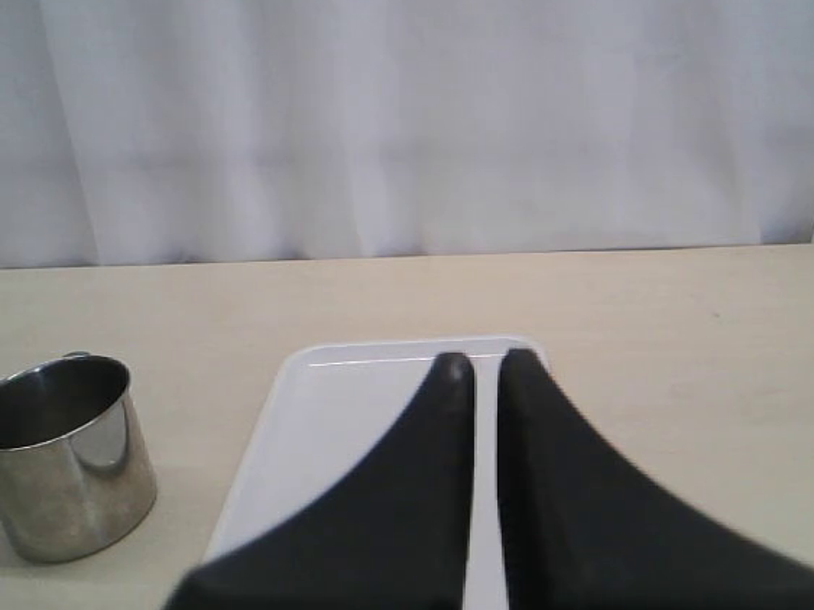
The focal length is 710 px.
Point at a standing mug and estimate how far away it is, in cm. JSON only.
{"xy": [73, 458], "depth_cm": 36.5}
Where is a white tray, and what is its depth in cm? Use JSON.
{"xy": [311, 444], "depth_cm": 46.9}
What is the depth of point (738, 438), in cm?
46.3
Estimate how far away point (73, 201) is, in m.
0.723
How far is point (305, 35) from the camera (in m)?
0.641
